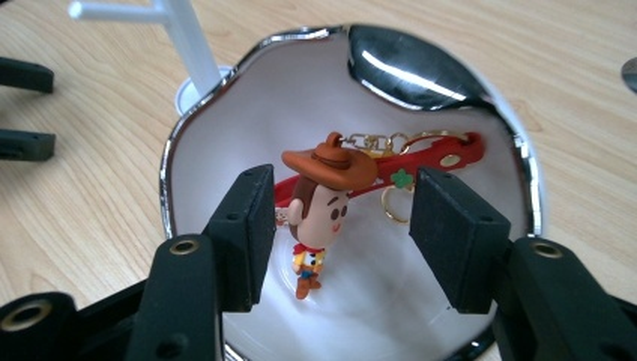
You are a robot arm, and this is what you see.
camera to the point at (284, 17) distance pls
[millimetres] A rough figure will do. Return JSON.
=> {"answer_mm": 295}
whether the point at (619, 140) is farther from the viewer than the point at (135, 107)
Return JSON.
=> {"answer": false}
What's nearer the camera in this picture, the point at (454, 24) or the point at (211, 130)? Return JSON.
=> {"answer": "point at (211, 130)"}
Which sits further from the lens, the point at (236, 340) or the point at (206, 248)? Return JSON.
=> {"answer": "point at (236, 340)"}
